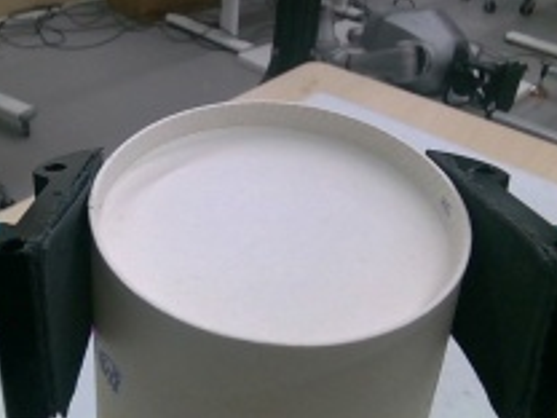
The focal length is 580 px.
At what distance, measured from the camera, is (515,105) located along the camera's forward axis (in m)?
2.136

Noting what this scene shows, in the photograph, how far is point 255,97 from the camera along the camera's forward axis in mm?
650

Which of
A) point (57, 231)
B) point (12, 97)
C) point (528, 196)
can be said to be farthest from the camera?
point (12, 97)

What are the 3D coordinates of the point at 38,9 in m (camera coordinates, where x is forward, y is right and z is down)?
(2.505, -1.090, -0.909)

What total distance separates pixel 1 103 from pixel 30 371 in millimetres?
1829

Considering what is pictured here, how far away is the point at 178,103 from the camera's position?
1.938 meters

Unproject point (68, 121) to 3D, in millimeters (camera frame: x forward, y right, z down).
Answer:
(1759, -662, -274)

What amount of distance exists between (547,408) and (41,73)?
2.180m

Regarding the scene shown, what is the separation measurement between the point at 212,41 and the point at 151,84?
442 mm

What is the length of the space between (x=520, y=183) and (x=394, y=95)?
0.203 metres

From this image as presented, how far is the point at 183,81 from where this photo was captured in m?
2.064

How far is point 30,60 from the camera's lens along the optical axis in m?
2.089

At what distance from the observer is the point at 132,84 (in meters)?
2.012

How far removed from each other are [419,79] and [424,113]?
1.393 meters

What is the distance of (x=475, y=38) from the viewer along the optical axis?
105.07 inches

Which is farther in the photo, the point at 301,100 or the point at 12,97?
the point at 12,97

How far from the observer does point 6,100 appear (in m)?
1.688

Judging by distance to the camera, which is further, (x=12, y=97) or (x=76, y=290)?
(x=12, y=97)

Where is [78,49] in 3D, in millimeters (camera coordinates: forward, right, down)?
(2202, -789, -630)

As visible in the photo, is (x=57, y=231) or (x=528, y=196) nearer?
(x=57, y=231)

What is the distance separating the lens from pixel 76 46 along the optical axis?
2.215 metres

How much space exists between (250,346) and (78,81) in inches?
82.38

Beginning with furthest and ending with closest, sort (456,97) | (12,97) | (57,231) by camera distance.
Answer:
(456,97) → (12,97) → (57,231)
